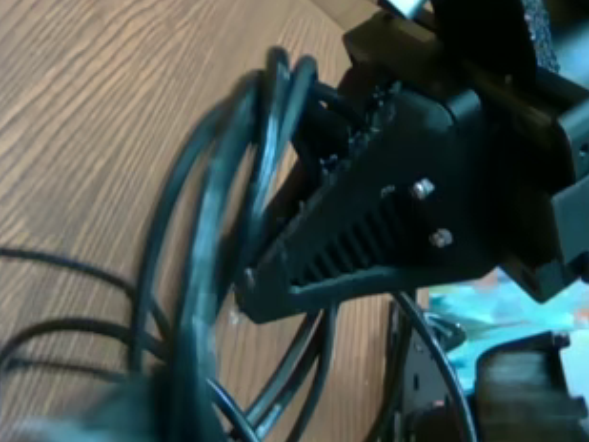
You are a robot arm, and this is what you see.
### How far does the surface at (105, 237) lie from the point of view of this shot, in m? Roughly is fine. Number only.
0.44

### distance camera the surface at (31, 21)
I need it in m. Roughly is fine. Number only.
0.48

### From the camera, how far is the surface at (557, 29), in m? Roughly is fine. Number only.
0.17

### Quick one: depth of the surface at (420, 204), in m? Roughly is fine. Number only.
0.17

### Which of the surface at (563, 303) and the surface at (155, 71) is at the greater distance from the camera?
surface at (563, 303)

